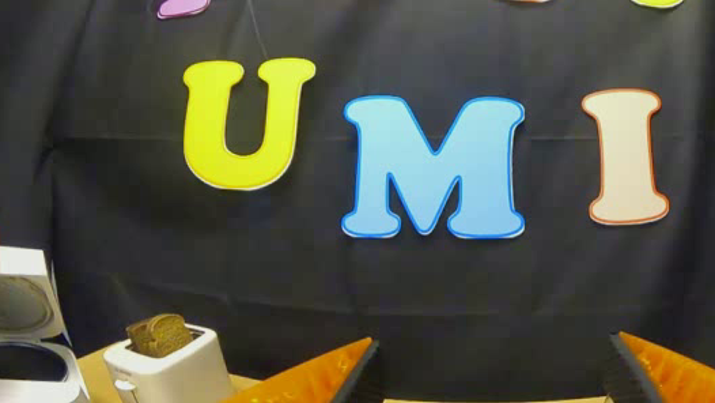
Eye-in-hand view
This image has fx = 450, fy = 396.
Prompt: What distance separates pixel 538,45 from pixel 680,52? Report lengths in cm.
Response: 32.2cm.

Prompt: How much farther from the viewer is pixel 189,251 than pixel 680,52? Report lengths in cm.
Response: 25.2cm.

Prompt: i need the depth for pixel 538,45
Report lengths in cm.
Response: 76.1cm.

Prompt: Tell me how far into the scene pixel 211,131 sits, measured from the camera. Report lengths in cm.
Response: 91.3cm.

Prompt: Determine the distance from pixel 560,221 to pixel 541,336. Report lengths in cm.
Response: 25.4cm.

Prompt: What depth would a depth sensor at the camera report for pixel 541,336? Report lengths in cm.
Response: 72.8cm.

